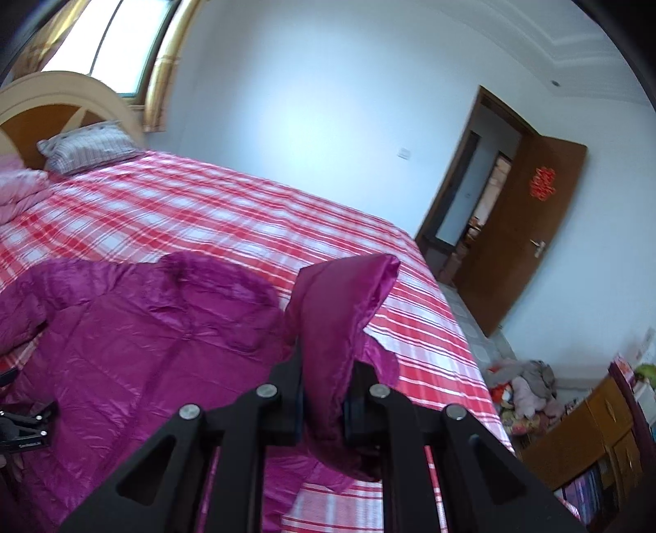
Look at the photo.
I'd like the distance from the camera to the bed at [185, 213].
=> 622 millimeters.
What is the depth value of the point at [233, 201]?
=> 800 millimeters.
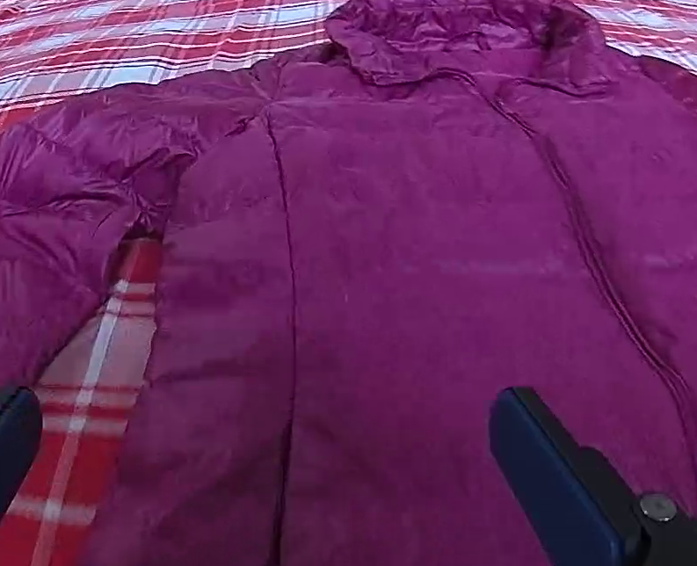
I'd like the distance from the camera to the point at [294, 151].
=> 272 millimeters.
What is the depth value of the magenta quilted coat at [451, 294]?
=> 216 millimeters.
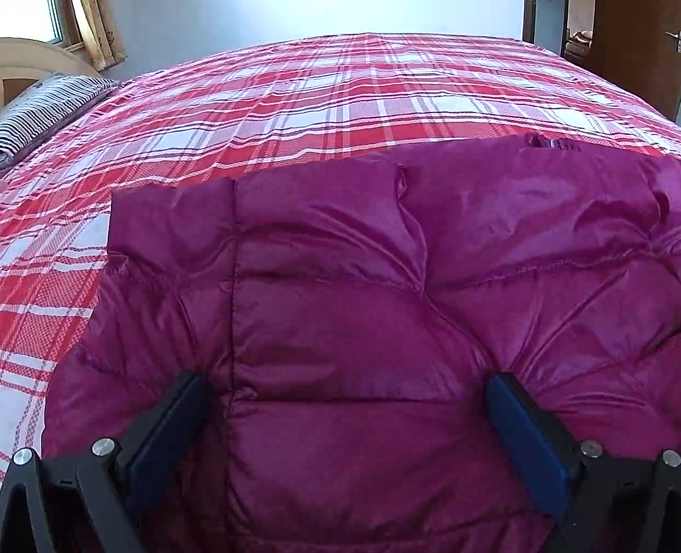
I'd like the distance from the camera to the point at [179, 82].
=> 630 millimeters.
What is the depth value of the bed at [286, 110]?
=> 348 millimeters.
